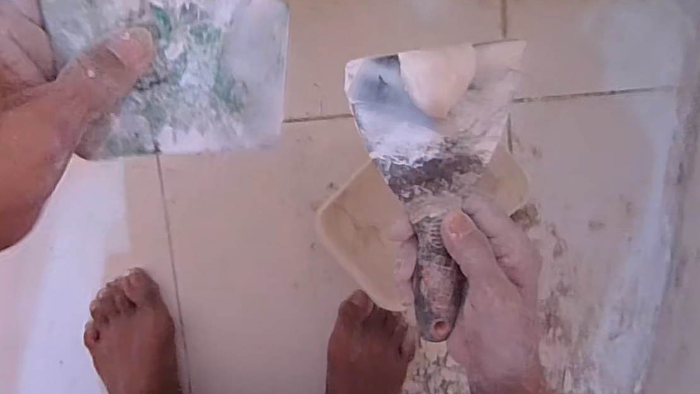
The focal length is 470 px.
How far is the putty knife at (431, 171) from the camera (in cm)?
28.9
